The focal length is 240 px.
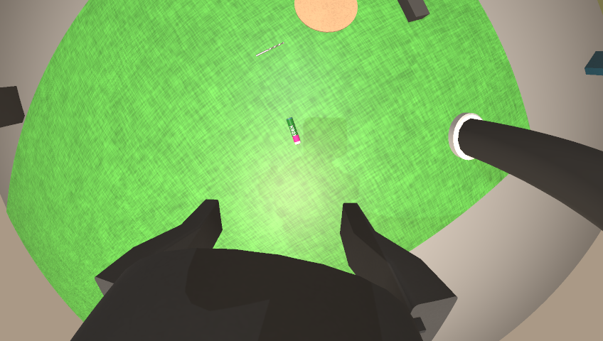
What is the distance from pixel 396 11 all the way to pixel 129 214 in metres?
0.68

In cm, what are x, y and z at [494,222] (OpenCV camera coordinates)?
(157.5, 42.0, 145.4)

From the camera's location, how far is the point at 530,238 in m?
1.53

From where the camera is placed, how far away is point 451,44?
0.33 m

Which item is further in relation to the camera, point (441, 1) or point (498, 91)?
point (498, 91)

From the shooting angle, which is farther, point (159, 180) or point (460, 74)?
point (159, 180)

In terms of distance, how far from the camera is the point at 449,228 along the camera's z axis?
57.33 inches

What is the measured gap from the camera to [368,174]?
0.40m

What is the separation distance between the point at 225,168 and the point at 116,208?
310 mm

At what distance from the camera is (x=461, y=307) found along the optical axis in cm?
173.3

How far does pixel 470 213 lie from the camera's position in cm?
142.6

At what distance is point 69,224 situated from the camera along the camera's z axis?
1.472 feet

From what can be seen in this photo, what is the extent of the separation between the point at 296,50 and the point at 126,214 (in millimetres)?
493

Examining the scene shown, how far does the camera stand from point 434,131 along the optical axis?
38.0cm

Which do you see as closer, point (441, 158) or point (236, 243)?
point (441, 158)

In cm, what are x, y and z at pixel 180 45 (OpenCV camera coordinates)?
(-21.1, -22.0, 33.9)

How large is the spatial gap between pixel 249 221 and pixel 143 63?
1.197 feet
